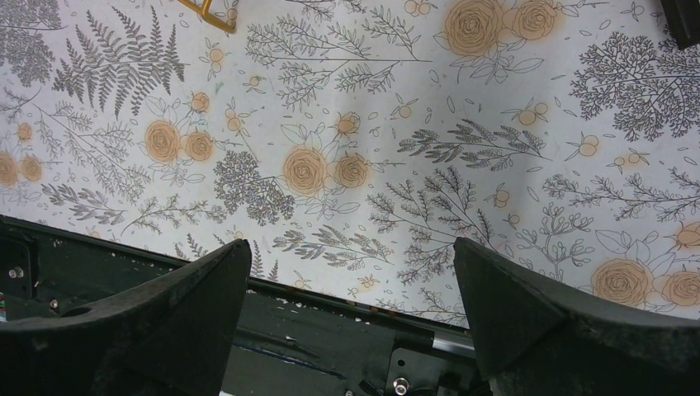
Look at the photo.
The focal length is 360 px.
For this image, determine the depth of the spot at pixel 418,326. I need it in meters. The spot at pixel 418,326 lies at roughly 0.308 meters from the camera.
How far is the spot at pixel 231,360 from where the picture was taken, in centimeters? The estimated depth of the spot at pixel 231,360 from the camera is 35.7 centimeters.
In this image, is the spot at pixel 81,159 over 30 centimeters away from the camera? Yes
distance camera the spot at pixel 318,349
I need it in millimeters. The estimated depth of the spot at pixel 318,349 from the camera is 333 millimeters.
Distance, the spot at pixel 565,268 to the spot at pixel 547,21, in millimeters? The spot at pixel 565,268 and the spot at pixel 547,21 sit about 180 millimeters from each other.
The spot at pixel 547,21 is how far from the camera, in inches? The estimated depth of the spot at pixel 547,21 from the camera is 9.7 inches.
